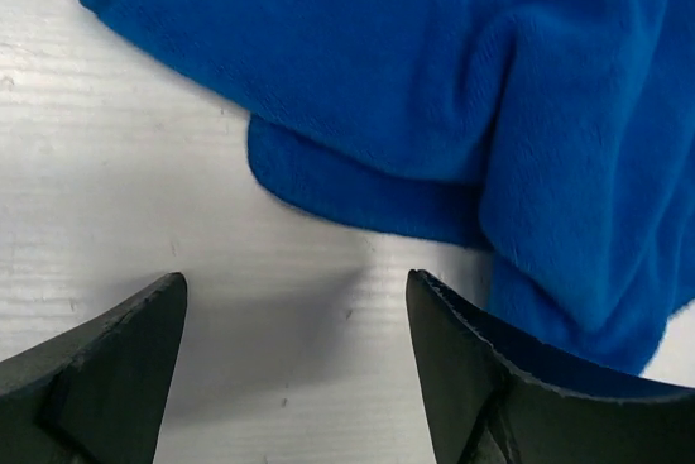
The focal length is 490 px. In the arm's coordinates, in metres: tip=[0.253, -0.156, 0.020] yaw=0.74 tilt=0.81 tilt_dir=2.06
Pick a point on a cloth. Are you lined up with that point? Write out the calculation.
Cloth: pixel (354, 190)
Where the gripper would land, going straight down: (289, 273)
Gap right in the picture ≈ 0.021 m
Gap up in the picture ≈ 0.026 m
Picture right, in the arm's axes = (cos(yaw), sin(yaw)) = (cos(0.74), sin(0.74)) = (0.738, 0.674)
Picture up, in the arm's axes = (-sin(yaw), cos(yaw)) = (-0.674, 0.738)
Move = gap right × picture right + gap up × picture up = 0.021 × (0.738, 0.674) + 0.026 × (-0.674, 0.738) = (-0.002, 0.033) m
New position = tip + move = (0.253, -0.156) + (-0.002, 0.033) = (0.251, -0.123) m
Length of the move = √((-0.002)² + 0.033²) = 0.033 m
Lined up (within 0.02 m)? 0.033 ≥ 0.02, so no
